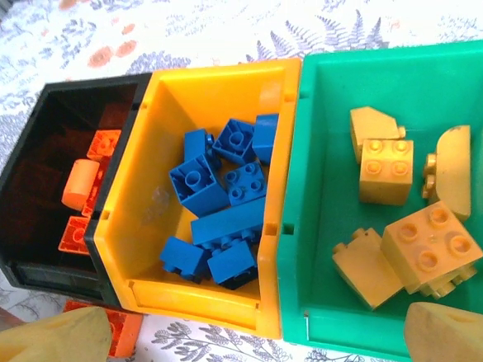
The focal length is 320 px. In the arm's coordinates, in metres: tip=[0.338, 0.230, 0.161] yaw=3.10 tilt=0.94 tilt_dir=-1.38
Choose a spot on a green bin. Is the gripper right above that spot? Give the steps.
Green bin: at (330, 166)
Spot straight below the gripper: (312, 337)
Error right in the image ≈ 0.022 m
Error up in the image ≈ 0.128 m
Image right, in the arm's axes = (cos(yaw), sin(yaw)) = (cos(3.10), sin(3.10)) = (-0.999, 0.042)
Image up, in the arm's axes = (-sin(yaw), cos(yaw)) = (-0.042, -0.999)
Move = error right · image right + error up · image up = 0.022 · (-0.999, 0.042) + 0.128 · (-0.042, -0.999) = (-0.027, -0.127) m
Target = tip + move = (0.338, 0.230) + (-0.027, -0.127) = (0.311, 0.103) m
Length of the move = √((-0.027)² + (-0.127)²) = 0.130 m
Lined up (within 0.02 m)? 0.130 ≥ 0.02, so no
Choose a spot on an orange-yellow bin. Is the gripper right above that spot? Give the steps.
Orange-yellow bin: at (193, 300)
Spot straight below the gripper: (312, 337)
Error right in the image ≈ -0.074 m
Error up in the image ≈ 0.024 m
Image right, in the arm's axes = (cos(yaw), sin(yaw)) = (cos(3.10), sin(3.10)) = (-0.999, 0.042)
Image up, in the arm's axes = (-sin(yaw), cos(yaw)) = (-0.042, -0.999)
Move = error right · image right + error up · image up = -0.074 · (-0.999, 0.042) + 0.024 · (-0.042, -0.999) = (0.073, -0.027) m
Target = tip + move = (0.338, 0.230) + (0.073, -0.027) = (0.411, 0.203) m
Length of the move = √(0.073² + (-0.027)²) = 0.078 m
Lined up (within 0.02 m)? 0.078 ≥ 0.02, so no
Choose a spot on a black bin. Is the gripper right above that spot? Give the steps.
Black bin: at (48, 279)
Spot straight below the gripper: (312, 337)
Error right in the image ≈ -0.207 m
Error up in the image ≈ 0.049 m
Image right, in the arm's axes = (cos(yaw), sin(yaw)) = (cos(3.10), sin(3.10)) = (-0.999, 0.042)
Image up, in the arm's axes = (-sin(yaw), cos(yaw)) = (-0.042, -0.999)
Move = error right · image right + error up · image up = -0.207 · (-0.999, 0.042) + 0.049 · (-0.042, -0.999) = (0.205, -0.058) m
Target = tip + move = (0.338, 0.230) + (0.205, -0.058) = (0.543, 0.172) m
Length of the move = √(0.205² + (-0.058)²) = 0.213 m
Lined up (within 0.02 m)? 0.213 ≥ 0.02, so no
